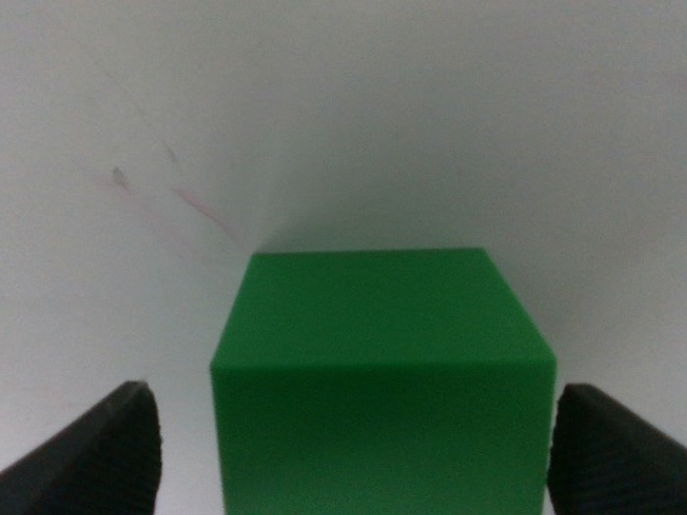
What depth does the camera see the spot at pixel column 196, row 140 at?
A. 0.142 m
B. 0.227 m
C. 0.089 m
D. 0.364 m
A. 0.142 m
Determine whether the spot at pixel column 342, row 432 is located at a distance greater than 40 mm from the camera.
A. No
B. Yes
B. Yes
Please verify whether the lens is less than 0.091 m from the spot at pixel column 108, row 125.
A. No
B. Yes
A. No
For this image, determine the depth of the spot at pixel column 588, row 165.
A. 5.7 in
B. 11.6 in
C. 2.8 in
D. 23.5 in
A. 5.7 in
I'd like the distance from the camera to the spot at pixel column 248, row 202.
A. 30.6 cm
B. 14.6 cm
B. 14.6 cm
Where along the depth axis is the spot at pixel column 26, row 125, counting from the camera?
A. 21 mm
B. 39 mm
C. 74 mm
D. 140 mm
D. 140 mm
